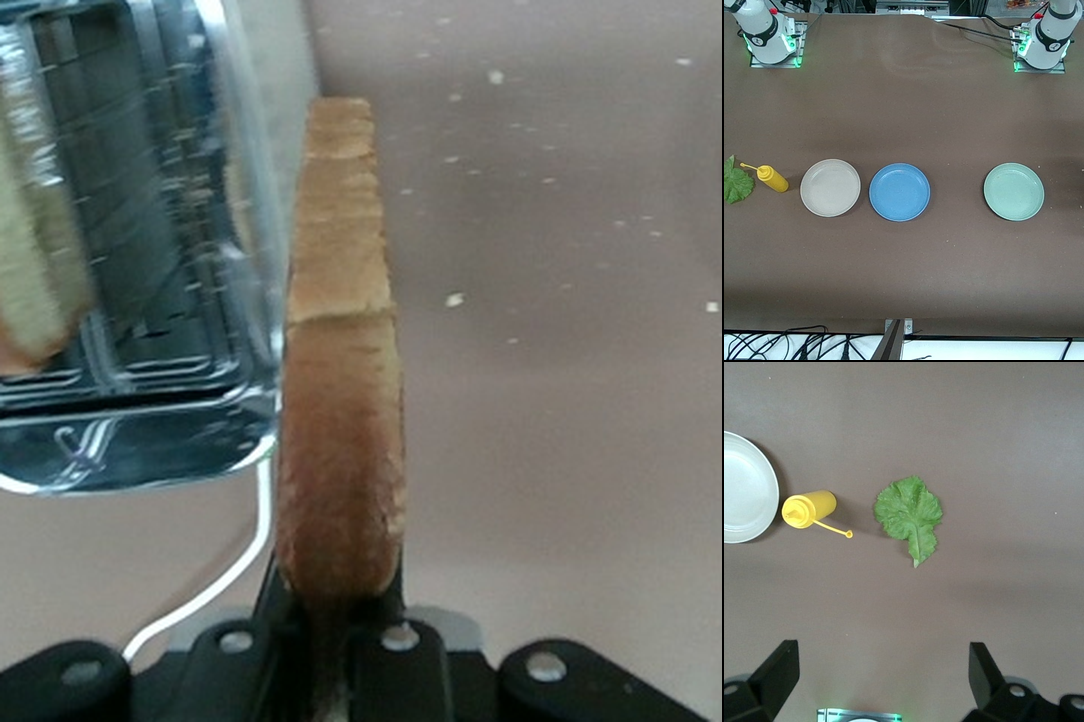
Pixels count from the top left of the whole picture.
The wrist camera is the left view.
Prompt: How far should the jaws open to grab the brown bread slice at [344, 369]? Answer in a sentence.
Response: I'd put it at 1.9 cm.

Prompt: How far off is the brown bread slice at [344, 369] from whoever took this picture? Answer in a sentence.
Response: It's about 13.6 cm away.

